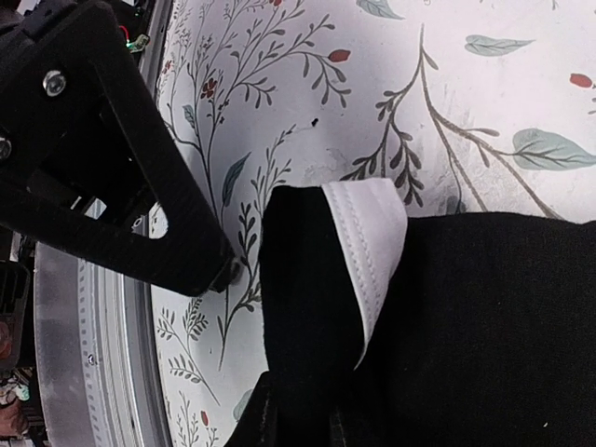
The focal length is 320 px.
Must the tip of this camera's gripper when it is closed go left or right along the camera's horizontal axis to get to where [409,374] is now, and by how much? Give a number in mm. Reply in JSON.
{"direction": "right", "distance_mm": 32}

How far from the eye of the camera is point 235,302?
13.9cm

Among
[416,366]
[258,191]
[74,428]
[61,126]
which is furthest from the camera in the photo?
[74,428]

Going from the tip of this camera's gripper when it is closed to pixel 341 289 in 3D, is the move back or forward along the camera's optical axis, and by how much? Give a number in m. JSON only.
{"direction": "back", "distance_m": 0.022}

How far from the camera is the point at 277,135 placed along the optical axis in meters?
0.141

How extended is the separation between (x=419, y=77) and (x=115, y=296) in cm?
24.9

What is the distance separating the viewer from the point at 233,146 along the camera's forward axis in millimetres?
159

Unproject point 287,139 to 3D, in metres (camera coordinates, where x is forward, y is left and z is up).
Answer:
(0.138, 0.005, 0.036)

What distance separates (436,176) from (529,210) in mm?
33

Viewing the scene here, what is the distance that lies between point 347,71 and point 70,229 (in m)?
0.118

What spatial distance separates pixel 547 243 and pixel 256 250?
4.34 inches

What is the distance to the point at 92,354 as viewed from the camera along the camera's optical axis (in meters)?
0.235

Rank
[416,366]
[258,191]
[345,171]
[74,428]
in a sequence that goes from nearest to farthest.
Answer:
[416,366], [345,171], [258,191], [74,428]

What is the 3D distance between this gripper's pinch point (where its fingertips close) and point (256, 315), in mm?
44

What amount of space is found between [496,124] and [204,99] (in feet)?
0.547

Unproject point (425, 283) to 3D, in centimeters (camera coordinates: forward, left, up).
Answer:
(8.8, -3.7, -1.9)

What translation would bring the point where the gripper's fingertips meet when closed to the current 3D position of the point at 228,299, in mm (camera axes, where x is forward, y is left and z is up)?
(48, 34, 16)

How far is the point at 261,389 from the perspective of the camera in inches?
3.09

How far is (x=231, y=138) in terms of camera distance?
16.1 centimetres

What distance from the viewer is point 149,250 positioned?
0.063 meters

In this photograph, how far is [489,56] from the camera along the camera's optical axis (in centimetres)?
8.9

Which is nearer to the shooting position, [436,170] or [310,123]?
[436,170]

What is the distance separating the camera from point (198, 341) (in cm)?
15.0

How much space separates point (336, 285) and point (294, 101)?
0.098m

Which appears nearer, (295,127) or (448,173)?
(448,173)

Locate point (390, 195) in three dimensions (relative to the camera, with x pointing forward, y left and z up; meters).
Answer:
(0.081, -0.024, 0.007)

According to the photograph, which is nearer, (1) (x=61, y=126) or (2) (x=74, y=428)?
(1) (x=61, y=126)
